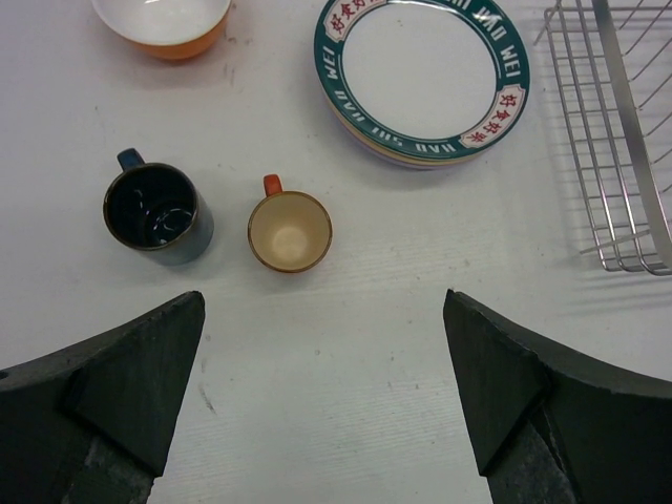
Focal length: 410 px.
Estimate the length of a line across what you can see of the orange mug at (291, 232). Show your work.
Actual size ≈ 6.4 cm
Edge pixels: (248, 232), (332, 232)
Apparent size = 332 - 248 = 84 px
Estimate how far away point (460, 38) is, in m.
0.394
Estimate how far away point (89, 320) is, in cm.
33.3
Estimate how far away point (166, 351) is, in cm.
12.0
